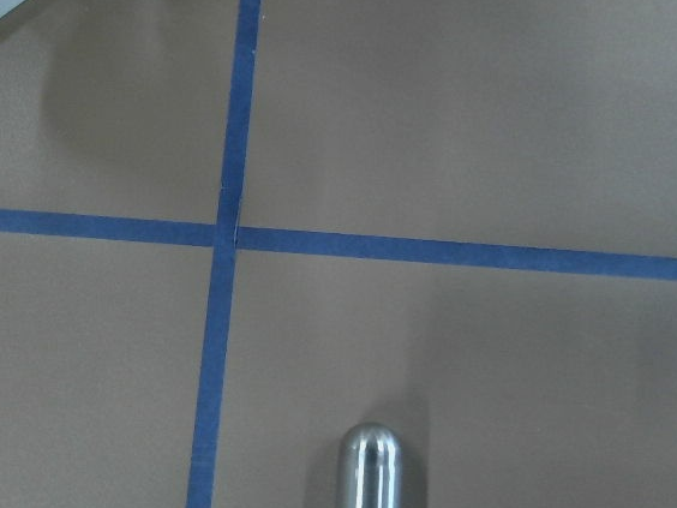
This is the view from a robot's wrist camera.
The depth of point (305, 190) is 24 centimetres.
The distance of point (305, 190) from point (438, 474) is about 13 centimetres.
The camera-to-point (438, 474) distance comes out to 22 centimetres.
